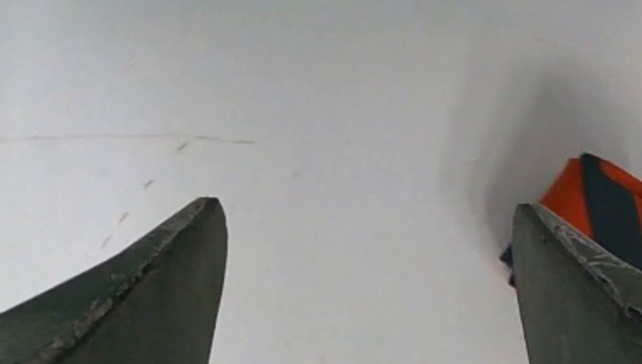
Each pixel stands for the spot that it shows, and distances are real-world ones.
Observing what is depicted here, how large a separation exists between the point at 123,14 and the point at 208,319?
183 mm

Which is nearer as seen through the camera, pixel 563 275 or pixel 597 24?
pixel 563 275

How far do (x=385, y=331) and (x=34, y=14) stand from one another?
7.31 inches

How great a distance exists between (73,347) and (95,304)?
0.014 metres

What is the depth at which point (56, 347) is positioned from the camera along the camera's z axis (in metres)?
0.081

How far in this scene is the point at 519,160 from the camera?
31.5 cm

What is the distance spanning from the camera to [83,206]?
0.281 metres

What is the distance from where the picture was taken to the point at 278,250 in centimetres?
29.3

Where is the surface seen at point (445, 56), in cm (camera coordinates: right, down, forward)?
(5.5, -5.5, 31.2)

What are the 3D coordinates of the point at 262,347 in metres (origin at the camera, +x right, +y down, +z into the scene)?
(-0.022, 0.064, 0.289)

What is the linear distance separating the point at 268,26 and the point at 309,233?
8.7 cm

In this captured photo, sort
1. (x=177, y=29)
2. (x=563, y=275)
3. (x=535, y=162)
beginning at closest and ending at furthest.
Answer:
(x=563, y=275), (x=177, y=29), (x=535, y=162)

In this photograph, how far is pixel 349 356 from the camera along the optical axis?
295 mm

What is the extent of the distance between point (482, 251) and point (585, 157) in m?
0.059

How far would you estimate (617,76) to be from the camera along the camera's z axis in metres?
0.327

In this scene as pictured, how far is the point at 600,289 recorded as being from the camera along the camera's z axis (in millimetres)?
95

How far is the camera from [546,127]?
1.043ft

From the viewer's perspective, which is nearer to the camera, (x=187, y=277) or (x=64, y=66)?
(x=187, y=277)

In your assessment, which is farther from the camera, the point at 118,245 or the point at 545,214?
the point at 118,245

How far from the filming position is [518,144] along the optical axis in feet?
1.033

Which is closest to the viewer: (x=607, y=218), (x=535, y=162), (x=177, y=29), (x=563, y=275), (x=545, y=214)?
(x=563, y=275)

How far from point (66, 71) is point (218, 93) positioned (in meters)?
0.058

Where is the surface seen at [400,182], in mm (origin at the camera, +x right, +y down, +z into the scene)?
(34, 0, 304)
